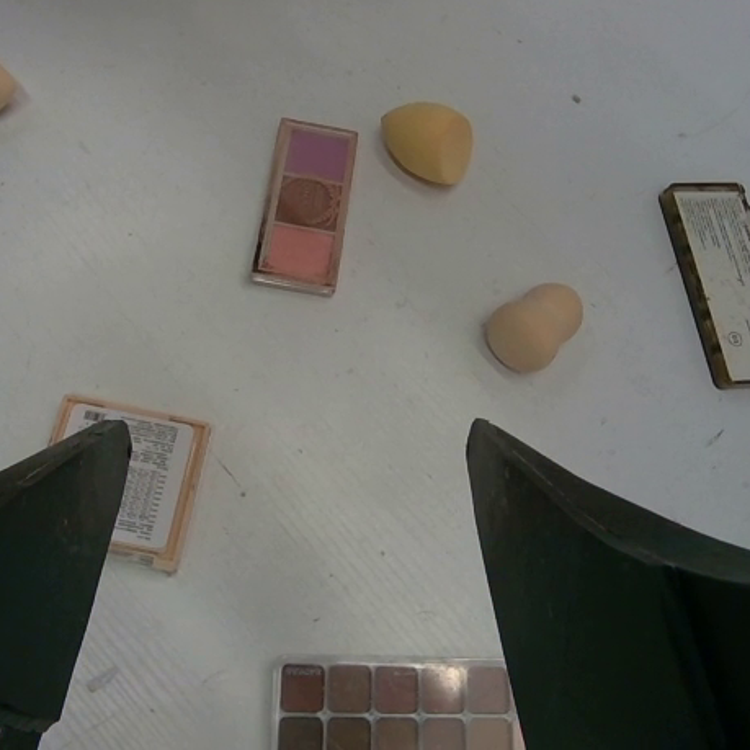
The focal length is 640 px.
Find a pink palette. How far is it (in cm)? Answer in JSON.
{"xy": [303, 223], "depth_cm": 35.5}
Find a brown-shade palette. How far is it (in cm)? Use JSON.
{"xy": [335, 705], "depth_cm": 27.8}
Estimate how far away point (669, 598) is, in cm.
6.5
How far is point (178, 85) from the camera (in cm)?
38.1
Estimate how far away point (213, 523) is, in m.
0.302
